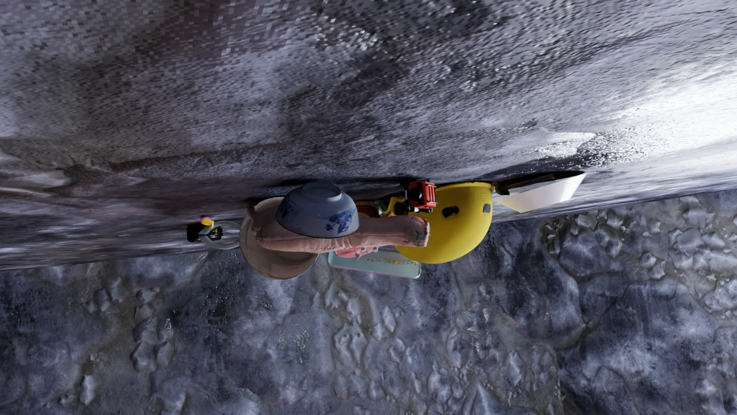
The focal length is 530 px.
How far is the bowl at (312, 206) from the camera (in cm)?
70.9
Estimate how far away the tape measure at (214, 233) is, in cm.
118.3
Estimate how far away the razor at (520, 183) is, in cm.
95.5
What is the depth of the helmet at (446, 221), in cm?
102.1
